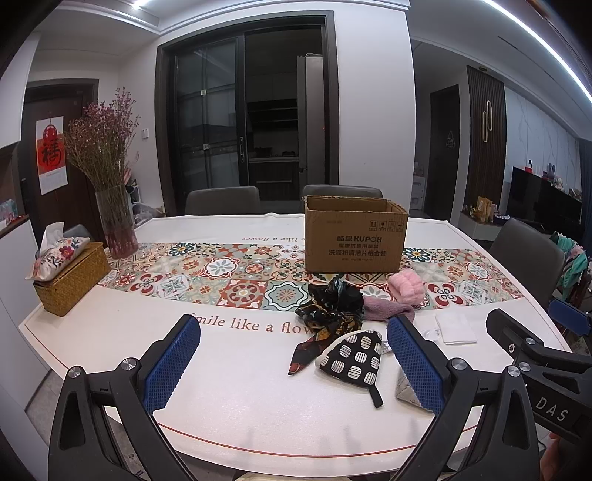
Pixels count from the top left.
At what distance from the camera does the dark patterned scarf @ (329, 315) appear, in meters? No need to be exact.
~0.35 meters
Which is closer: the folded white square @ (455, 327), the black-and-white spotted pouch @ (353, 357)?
the black-and-white spotted pouch
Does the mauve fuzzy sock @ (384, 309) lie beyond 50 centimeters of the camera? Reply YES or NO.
NO
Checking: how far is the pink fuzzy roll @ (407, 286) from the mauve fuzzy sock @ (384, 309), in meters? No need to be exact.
~0.07 meters
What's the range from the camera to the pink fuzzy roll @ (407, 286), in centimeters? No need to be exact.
~40 centimeters
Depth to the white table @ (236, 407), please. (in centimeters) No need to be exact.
~24 centimeters
